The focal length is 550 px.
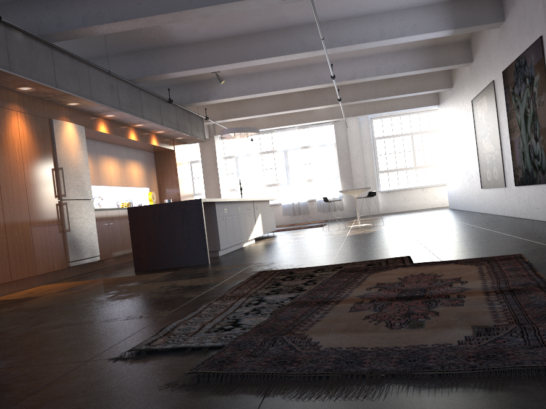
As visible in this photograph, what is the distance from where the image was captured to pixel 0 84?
731 cm

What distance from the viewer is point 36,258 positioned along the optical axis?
770 cm

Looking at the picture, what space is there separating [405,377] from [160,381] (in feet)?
3.47

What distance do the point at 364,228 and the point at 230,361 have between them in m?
10.2

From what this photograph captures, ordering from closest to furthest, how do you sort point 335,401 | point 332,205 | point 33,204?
point 335,401
point 33,204
point 332,205

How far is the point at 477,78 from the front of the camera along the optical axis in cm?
1197

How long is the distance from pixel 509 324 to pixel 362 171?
61.5 ft

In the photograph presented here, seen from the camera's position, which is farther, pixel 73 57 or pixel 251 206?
pixel 251 206

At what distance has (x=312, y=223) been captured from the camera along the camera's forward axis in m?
19.8

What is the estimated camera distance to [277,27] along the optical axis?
10.0 m

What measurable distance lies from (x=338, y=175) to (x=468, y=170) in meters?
7.62

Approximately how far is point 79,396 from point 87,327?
5.66ft

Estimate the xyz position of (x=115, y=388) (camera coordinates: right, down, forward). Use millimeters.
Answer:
(-680, 796, 2382)

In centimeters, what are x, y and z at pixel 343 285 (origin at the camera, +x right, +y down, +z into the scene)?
(55, 64, 425)

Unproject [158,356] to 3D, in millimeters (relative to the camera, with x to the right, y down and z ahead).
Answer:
(-590, 788, 2840)

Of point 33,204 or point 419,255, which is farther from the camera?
point 33,204

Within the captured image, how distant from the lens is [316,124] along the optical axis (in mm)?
21426

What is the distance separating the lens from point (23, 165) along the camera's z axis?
7666 mm

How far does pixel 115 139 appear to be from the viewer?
11128 millimetres

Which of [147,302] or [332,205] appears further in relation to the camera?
[332,205]

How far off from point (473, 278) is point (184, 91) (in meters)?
10.8

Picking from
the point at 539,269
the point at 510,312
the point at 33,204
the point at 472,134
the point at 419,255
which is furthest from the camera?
the point at 472,134

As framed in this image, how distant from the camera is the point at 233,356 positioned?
253 centimetres
